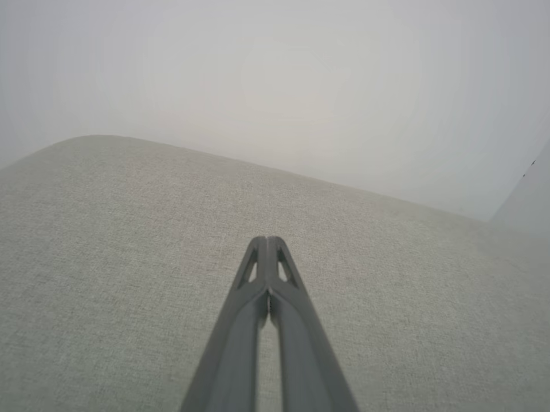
Who is nearer to the camera, the spot at column 325, row 306 or the spot at column 160, row 93? Tell me briefly. Answer: The spot at column 325, row 306 is nearer.
Who is nearer to the camera, the spot at column 516, row 396 or the spot at column 302, row 207? Tell me briefly. Answer: The spot at column 516, row 396 is nearer.
Who is nearer to the camera, the spot at column 141, row 96 or the spot at column 4, row 238? Tell me briefly. Answer: The spot at column 4, row 238 is nearer.
